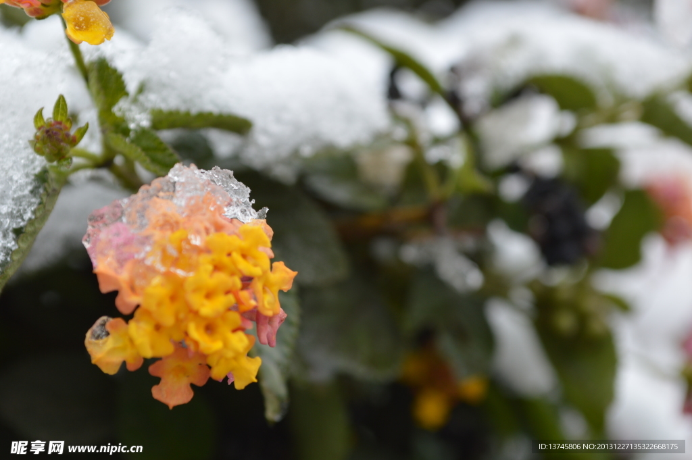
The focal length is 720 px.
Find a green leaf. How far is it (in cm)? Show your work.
Pixel: (278, 360)
Edges: (268, 421), (293, 288)
Apparent span = sqrt((293 - 268)**2 + (421 - 288)**2) = 135 px
Actual span ~ 2.2 cm
Distance from the camera = focal length * actual span / apparent span = 720 * 2.2 / 135 = 11.7 cm
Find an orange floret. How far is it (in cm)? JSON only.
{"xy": [178, 376], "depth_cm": 9.8}
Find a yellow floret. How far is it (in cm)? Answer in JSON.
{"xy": [217, 333], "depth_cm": 9.5}
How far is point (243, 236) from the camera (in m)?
0.10
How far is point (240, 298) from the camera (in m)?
0.10
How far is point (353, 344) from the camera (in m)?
0.17
